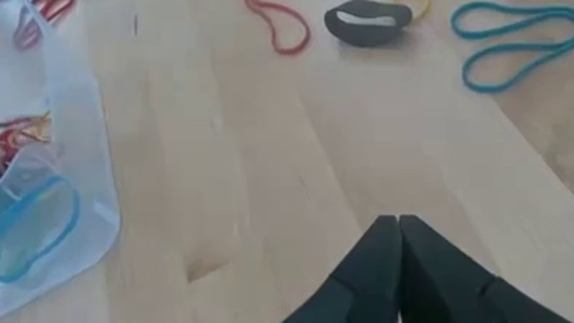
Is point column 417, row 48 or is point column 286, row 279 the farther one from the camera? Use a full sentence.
Of point column 417, row 48 and point column 286, row 279, the more remote from the camera is point column 417, row 48.
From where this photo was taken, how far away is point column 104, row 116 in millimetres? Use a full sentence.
Relative to the camera, point column 104, row 116 sits at a depth of 367 mm.
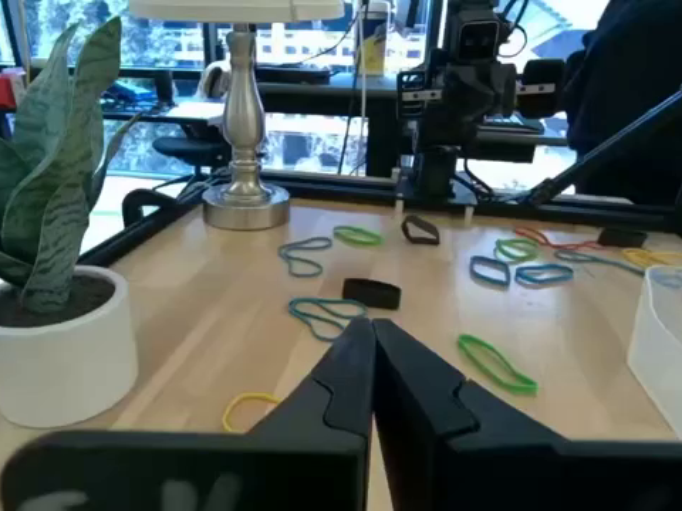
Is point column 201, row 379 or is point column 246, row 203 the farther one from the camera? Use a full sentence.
Of point column 201, row 379 and point column 246, row 203, the more remote from the camera is point column 246, row 203.
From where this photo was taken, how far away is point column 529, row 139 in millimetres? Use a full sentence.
Relative to the camera, point column 529, row 139 sits at a depth of 1034 mm.
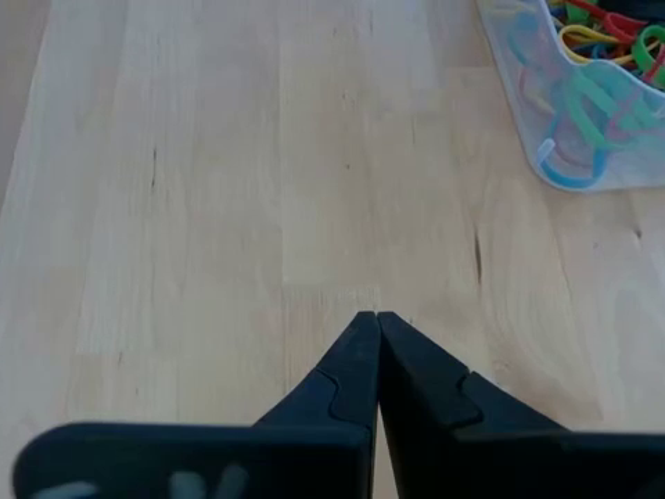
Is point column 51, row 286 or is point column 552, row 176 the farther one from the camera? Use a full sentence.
Of point column 51, row 286 and point column 552, row 176, the more remote from the camera is point column 552, row 176.
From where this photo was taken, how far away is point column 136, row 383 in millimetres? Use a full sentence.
Relative to the camera, point column 136, row 383 sits at a depth of 190 mm.
